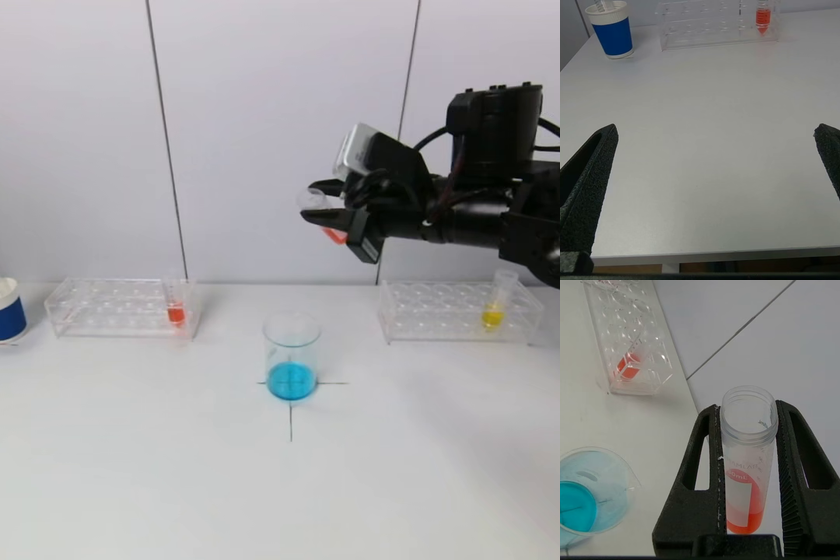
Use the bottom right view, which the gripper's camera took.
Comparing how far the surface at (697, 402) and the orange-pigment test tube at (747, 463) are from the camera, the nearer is the orange-pigment test tube at (747, 463).
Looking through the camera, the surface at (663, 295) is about 60.7 cm away.
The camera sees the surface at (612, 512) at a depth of 33.3 cm.
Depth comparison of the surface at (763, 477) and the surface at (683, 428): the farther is the surface at (683, 428).
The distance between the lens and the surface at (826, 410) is 34.3 cm.
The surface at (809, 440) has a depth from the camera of 9.6 cm.
